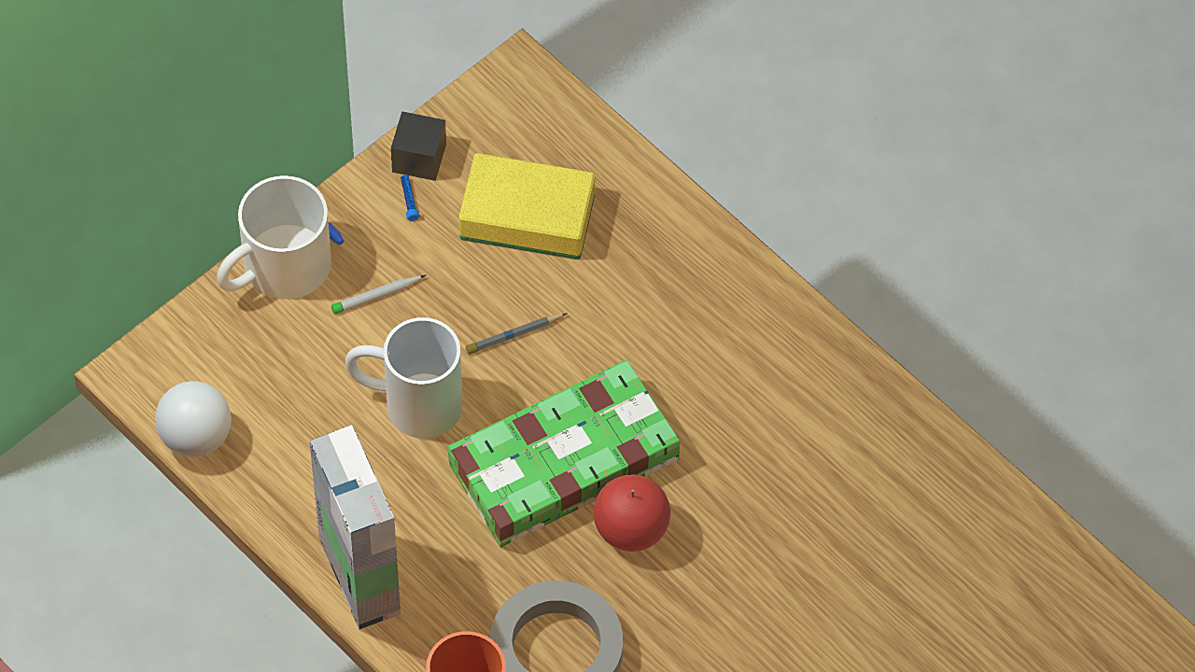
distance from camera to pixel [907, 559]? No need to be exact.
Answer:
3.8 m or so.
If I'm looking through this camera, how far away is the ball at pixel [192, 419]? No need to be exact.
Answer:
The camera is 3.8 m from the ball at pixel [192, 419].
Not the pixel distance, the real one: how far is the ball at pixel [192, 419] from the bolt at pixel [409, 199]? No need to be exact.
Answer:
About 0.3 m apart.
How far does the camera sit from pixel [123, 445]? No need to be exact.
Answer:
I'd estimate 4.6 m.
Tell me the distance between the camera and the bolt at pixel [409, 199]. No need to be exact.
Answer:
I'd estimate 4.0 m.
